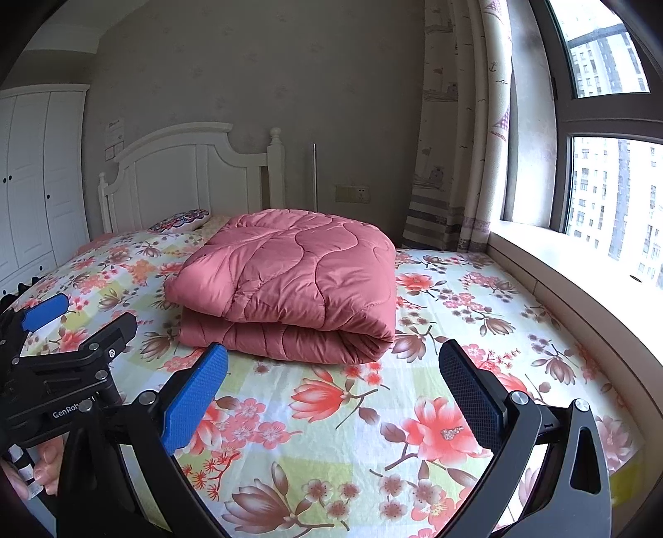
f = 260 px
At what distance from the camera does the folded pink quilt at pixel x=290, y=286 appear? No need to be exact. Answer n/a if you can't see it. 233 millimeters
